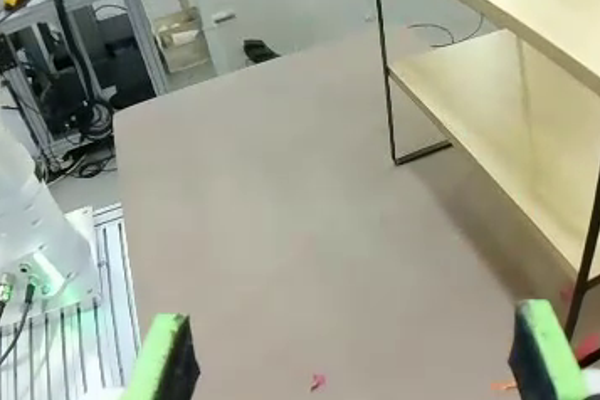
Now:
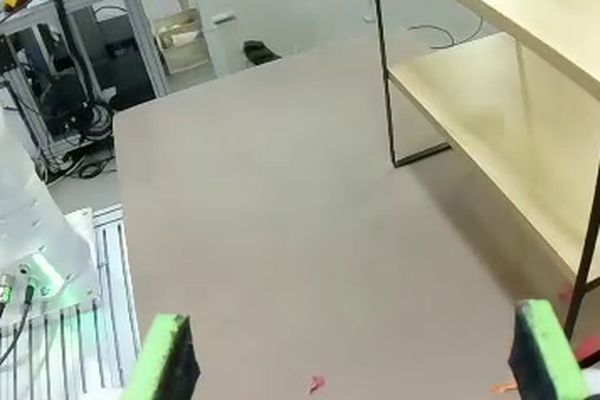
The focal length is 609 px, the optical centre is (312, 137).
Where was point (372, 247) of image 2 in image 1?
[373, 245]
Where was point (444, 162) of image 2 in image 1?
[445, 160]
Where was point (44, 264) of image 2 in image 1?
[44, 263]
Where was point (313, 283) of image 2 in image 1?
[314, 281]
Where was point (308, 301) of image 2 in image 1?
[309, 299]
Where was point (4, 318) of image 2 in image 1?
[4, 317]
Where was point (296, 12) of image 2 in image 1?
[296, 11]
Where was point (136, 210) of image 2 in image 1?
[135, 210]
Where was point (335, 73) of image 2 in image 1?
[335, 71]
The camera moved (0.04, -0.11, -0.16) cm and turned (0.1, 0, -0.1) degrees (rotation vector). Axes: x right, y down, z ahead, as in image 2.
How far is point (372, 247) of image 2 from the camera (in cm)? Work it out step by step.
In image 1: (373, 245)
Lens distortion: small
With the camera's turn undone = (373, 245) rotated by (-0.1, 0, 0.1) degrees = (373, 246)
Disparity in x = 373 - 372 = 1 px, too small to triangulate
Depth by eye: about 74.3 cm
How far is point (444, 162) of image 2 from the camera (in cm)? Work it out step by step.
In image 1: (445, 160)
Lens distortion: small
With the camera's turn undone = (445, 160) rotated by (-0.1, 0, 0.1) degrees = (445, 161)
Disparity in x = 445 - 444 = 1 px, too small to triangulate
Depth by eye: about 85.0 cm
